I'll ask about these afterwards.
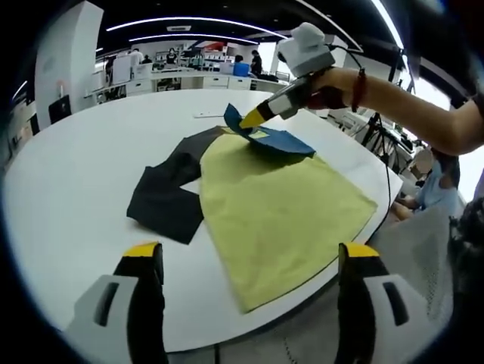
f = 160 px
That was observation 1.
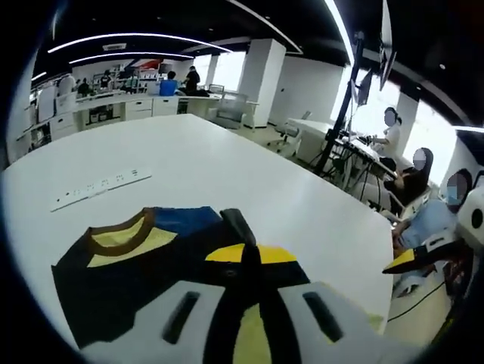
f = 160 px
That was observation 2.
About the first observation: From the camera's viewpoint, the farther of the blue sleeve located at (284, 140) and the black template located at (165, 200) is the blue sleeve.
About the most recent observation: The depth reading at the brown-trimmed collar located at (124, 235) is 7 inches.
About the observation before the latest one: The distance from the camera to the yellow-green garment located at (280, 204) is 10 inches.
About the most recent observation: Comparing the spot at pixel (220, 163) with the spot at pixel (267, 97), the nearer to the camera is the spot at pixel (220, 163).
